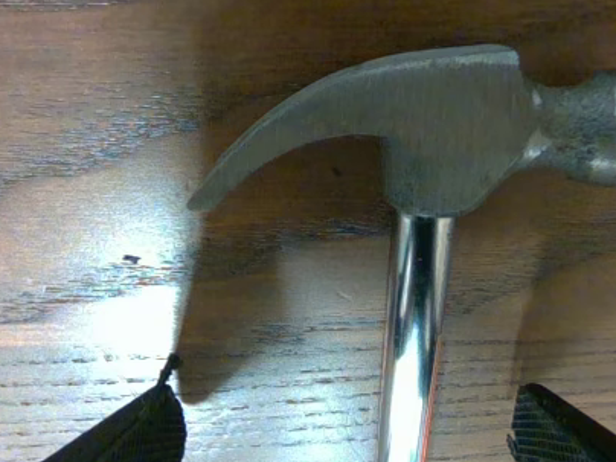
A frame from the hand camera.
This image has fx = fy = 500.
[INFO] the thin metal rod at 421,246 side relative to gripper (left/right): right
